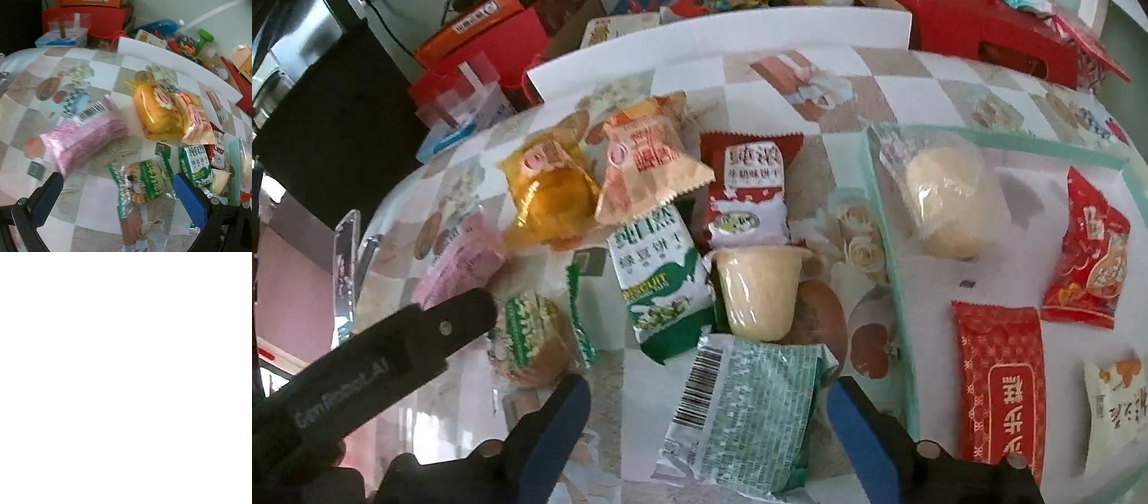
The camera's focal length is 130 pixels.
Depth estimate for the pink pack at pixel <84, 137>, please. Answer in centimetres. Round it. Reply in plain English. Depth: 13 cm.
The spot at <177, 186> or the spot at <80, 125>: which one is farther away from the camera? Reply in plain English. That's the spot at <80, 125>.
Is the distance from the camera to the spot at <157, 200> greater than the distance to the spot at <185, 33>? No.
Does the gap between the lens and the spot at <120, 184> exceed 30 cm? No.
